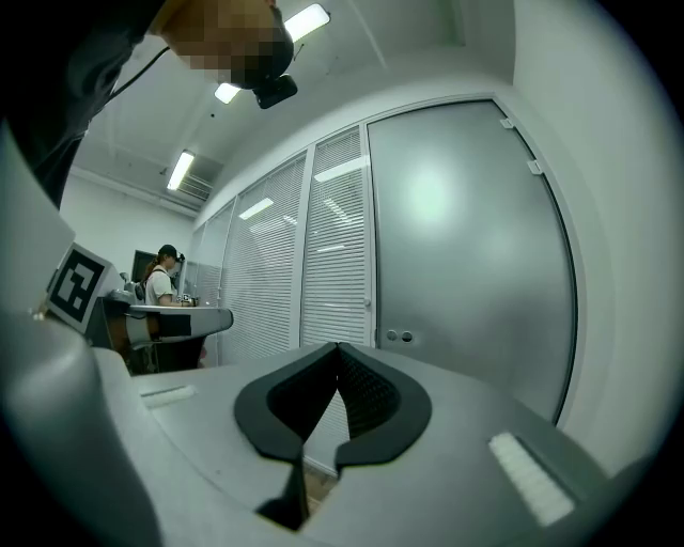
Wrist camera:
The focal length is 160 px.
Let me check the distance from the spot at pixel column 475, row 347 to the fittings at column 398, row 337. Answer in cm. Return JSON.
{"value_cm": 29.2}

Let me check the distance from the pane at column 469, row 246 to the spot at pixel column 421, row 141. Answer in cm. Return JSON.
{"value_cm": 59.9}

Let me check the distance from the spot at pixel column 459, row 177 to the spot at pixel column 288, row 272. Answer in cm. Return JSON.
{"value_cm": 99.4}

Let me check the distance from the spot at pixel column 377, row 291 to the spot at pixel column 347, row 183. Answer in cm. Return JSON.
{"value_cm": 59.5}

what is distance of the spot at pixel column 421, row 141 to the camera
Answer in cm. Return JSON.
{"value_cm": 65.1}

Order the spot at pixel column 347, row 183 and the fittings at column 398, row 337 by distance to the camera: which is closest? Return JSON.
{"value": "fittings at column 398, row 337"}

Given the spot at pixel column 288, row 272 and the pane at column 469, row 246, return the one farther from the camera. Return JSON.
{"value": "spot at pixel column 288, row 272"}

